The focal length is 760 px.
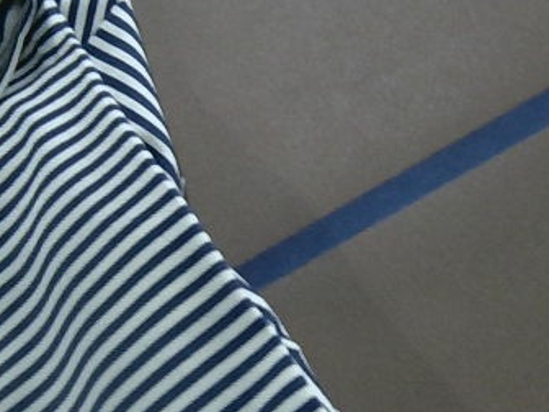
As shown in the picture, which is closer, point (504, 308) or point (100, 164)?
point (504, 308)

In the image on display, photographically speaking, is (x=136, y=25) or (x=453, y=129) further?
(x=136, y=25)

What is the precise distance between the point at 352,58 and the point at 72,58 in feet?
0.291

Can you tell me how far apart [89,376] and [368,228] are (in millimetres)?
88

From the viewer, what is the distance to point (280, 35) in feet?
0.810

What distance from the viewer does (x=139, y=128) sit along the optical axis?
9.12 inches

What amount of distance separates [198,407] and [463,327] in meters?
0.074

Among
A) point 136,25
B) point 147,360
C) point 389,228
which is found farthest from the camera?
point 136,25

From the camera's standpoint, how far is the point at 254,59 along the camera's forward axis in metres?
0.246

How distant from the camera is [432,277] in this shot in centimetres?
20.9

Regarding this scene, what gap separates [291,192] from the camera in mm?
227

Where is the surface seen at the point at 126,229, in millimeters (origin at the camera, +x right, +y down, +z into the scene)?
(-41, 7, 211)

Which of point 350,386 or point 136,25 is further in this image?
point 136,25

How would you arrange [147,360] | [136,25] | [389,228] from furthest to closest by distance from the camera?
[136,25] → [389,228] → [147,360]

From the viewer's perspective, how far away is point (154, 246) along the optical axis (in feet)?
0.678

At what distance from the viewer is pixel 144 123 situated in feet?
0.764

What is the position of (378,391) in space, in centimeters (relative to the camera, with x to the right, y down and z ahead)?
(2.8, 5.0, 20.1)

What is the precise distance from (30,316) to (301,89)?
0.107 m

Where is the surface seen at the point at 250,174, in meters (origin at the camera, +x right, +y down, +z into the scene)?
(-0.007, -0.010, 0.232)

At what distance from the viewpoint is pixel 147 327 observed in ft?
0.651

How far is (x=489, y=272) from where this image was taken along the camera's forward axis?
206 mm

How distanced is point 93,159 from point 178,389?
0.075 metres

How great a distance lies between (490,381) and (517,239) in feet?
0.130
